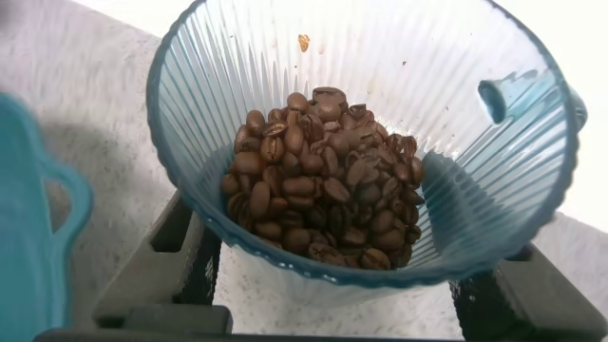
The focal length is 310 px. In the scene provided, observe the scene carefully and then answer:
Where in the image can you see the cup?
(237, 85)

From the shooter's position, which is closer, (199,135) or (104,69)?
(199,135)

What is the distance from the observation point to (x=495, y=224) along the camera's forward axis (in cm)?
8.9

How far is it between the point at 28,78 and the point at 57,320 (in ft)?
0.857

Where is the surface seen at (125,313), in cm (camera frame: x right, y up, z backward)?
(-3.7, -2.9, -6.4)

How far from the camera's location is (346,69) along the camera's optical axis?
0.454ft

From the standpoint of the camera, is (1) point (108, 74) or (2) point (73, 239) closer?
(2) point (73, 239)

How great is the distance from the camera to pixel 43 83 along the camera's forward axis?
11.01 inches

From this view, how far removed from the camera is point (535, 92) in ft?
0.310

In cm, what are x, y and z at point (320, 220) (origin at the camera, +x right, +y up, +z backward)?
(0.6, -1.6, -10.6)

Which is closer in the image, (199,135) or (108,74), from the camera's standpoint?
(199,135)

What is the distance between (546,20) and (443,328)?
248 mm

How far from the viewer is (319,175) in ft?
0.360

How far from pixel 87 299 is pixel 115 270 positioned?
0.022 m

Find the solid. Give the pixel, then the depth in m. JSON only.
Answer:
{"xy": [323, 199], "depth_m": 0.107}

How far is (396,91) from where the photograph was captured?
0.452 feet

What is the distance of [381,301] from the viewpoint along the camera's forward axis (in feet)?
0.800

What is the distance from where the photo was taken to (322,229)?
106mm

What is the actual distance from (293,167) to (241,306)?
0.151m
